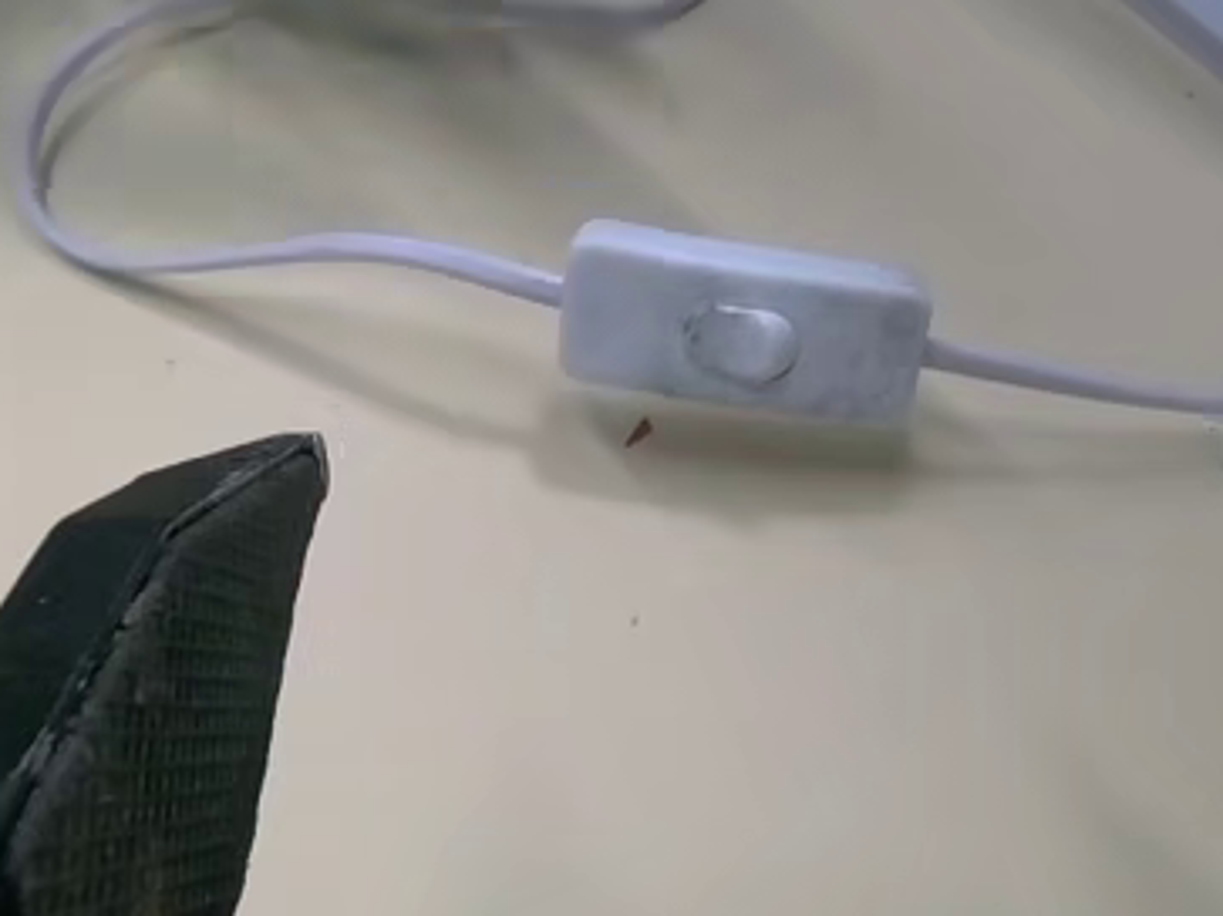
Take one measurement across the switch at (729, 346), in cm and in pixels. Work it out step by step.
True span ≈ 1.8 cm
Edges: (685, 346), (796, 346)
Span in the image = 796 − 685 = 111 px
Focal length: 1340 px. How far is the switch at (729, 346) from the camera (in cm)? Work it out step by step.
Depth = focal length × true span / span in the image = 1340 × 1.8 / 111 = 21.7 cm
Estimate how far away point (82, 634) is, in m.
0.068
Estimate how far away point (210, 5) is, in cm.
29.5
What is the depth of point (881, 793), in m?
0.193
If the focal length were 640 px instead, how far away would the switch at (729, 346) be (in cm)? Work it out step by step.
Depth = focal length × true span / span in the image = 640 × 1.8 / 111 = 10.4 cm
